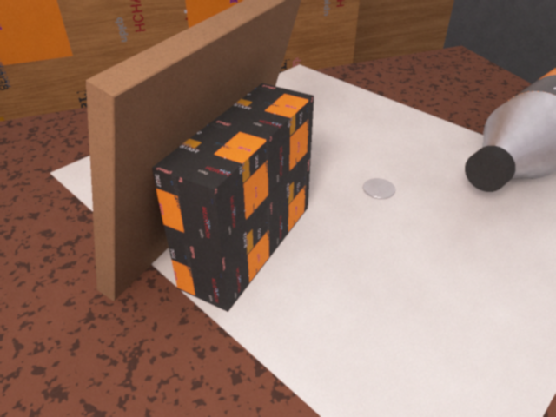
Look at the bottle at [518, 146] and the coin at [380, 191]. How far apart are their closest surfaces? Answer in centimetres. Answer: 5.1
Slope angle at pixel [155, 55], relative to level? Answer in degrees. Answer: 17
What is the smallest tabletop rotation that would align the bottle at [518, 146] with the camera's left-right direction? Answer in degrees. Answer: 43
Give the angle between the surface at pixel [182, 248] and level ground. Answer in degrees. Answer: 90
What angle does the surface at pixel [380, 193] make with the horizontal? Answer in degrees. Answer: 2
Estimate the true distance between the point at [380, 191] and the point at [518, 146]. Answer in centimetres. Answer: 9.9
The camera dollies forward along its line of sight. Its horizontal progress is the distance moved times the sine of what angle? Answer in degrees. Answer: 50
